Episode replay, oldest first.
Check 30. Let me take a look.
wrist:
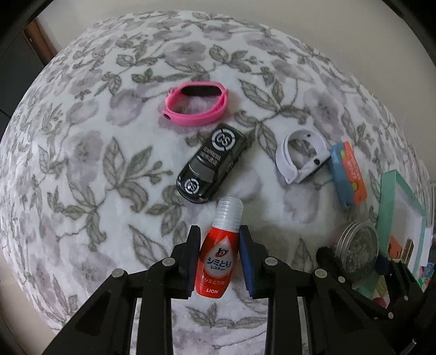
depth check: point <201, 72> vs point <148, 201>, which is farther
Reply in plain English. Of the pair point <201, 72> and point <148, 201>, the one farther out is point <201, 72>.
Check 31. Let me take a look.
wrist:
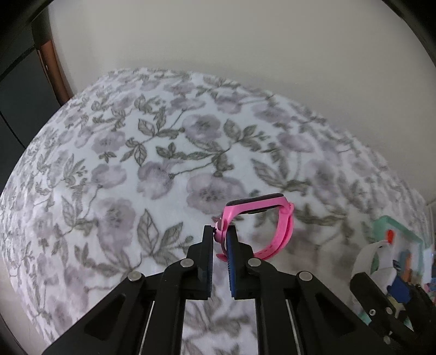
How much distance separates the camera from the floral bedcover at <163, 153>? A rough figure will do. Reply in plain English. The depth of the floral bedcover at <163, 153> is 9 inches.
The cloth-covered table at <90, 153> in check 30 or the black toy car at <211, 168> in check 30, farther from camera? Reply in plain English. Looking at the cloth-covered table at <90, 153> in check 30 and the black toy car at <211, 168> in check 30, the one further back is the cloth-covered table.
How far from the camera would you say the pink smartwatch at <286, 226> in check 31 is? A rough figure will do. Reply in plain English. Looking through the camera, the pink smartwatch at <286, 226> in check 31 is about 5 inches away.
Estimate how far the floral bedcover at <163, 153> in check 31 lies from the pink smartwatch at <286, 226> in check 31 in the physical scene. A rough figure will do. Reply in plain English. Taking depth into account, the pink smartwatch at <286, 226> in check 31 and the floral bedcover at <163, 153> in check 31 are 7 inches apart.
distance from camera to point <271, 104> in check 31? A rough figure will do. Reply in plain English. The depth of point <271, 104> in check 31 is 12 inches.
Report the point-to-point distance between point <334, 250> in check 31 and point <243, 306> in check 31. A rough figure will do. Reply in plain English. The actual distance between point <334, 250> in check 31 and point <243, 306> in check 31 is close to 5 inches.
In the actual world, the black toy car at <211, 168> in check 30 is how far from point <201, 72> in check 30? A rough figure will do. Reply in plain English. As the crow flies, the black toy car at <211, 168> in check 30 to point <201, 72> in check 30 is 5 inches.
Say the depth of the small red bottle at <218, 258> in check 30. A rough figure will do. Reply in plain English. Seen from the camera, the small red bottle at <218, 258> in check 30 lies at a depth of 4 inches.
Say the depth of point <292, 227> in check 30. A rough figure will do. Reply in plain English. The camera sees point <292, 227> in check 30 at a depth of 6 inches.
